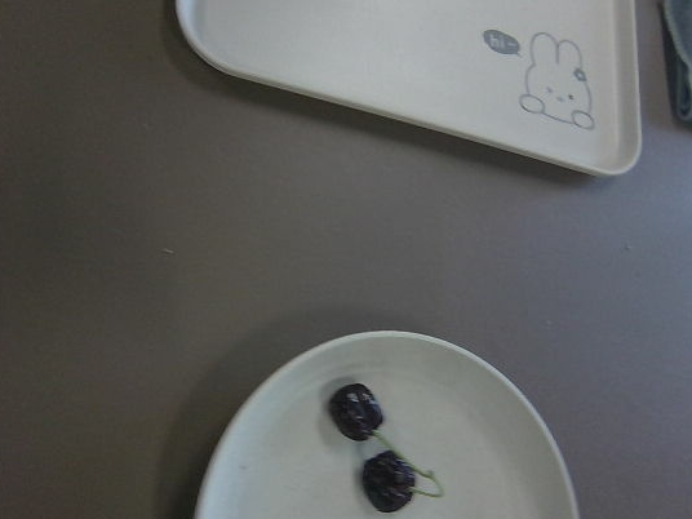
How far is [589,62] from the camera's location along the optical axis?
423 millimetres

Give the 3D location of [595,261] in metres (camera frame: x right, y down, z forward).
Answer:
(0.160, 0.001, 0.390)

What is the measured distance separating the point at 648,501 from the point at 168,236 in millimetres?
322

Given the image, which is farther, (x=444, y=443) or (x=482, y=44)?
(x=482, y=44)

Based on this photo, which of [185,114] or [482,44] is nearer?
[185,114]

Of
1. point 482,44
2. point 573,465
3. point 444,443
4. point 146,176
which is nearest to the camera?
point 146,176

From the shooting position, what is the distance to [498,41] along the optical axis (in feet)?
1.301

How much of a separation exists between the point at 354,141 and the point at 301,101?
0.122ft

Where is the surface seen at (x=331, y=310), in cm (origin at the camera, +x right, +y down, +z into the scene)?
(-0.8, 2.7, 31.8)

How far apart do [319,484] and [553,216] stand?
219mm

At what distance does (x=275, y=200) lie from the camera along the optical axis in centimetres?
31.8

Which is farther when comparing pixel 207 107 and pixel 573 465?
pixel 573 465

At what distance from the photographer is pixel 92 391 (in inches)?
10.55

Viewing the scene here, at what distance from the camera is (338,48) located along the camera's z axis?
35.1 cm

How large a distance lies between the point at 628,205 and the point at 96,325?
341 mm

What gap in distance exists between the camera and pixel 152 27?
312 millimetres

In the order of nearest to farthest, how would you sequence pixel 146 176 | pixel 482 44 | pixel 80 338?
pixel 80 338 < pixel 146 176 < pixel 482 44

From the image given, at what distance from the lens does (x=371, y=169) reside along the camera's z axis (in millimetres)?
343

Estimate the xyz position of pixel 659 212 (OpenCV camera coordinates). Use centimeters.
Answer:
(21.6, -3.3, 41.9)

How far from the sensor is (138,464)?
26.9 cm

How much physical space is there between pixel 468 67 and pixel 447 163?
2.68 inches

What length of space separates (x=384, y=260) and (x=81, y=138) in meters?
0.167

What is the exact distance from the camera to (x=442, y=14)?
0.384 meters
